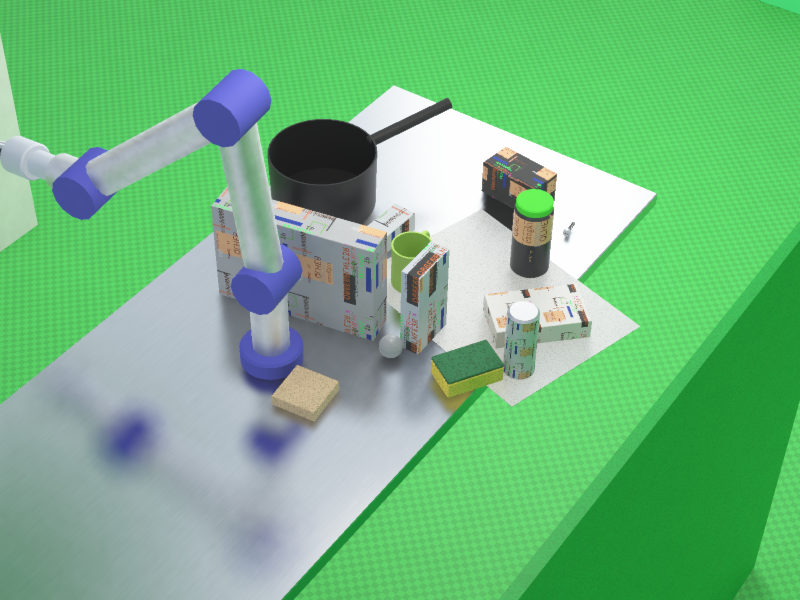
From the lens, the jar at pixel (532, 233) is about 261 centimetres away.
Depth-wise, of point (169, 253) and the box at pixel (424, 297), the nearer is the box at pixel (424, 297).
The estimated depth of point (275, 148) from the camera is 281 centimetres.
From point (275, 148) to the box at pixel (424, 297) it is 51 centimetres.
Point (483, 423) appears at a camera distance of 364 centimetres.
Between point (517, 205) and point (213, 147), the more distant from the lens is point (213, 147).
